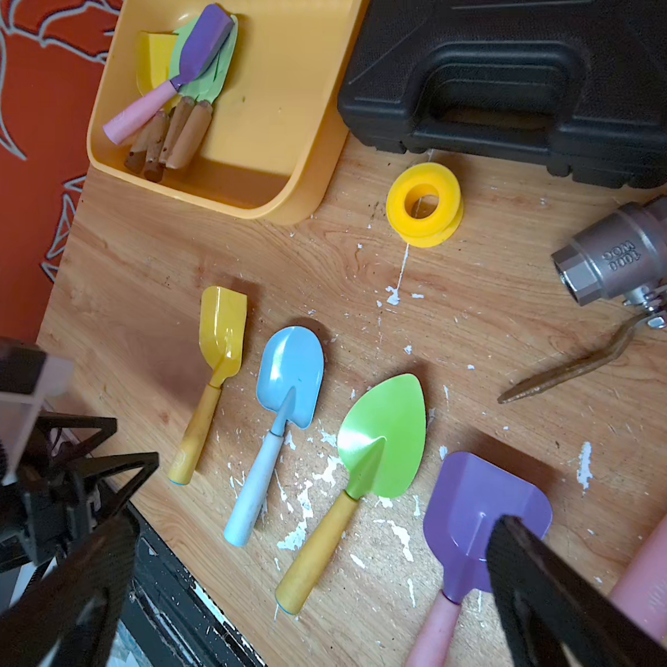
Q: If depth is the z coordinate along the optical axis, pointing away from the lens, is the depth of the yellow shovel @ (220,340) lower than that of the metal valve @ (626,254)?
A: no
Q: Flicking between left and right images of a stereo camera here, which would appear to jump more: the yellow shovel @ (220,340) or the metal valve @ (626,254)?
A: the metal valve
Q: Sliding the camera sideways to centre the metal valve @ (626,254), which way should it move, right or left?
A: right
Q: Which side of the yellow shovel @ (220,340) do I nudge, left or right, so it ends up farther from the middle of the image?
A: right
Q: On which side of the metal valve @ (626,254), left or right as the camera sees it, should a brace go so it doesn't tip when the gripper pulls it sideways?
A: left
